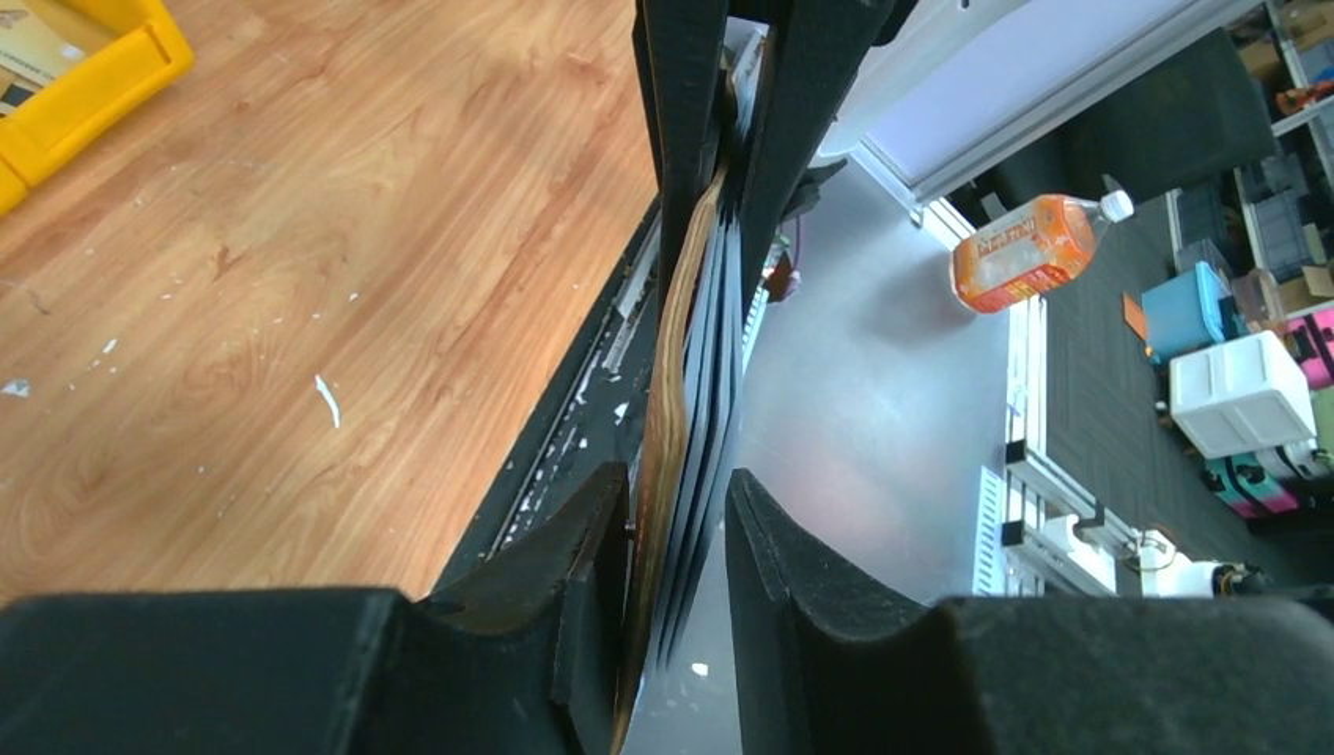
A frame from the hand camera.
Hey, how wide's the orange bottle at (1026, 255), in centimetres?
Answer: 10.1
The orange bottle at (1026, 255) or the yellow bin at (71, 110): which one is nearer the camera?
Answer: yellow bin
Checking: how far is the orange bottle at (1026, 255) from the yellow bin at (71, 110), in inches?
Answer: 32.9
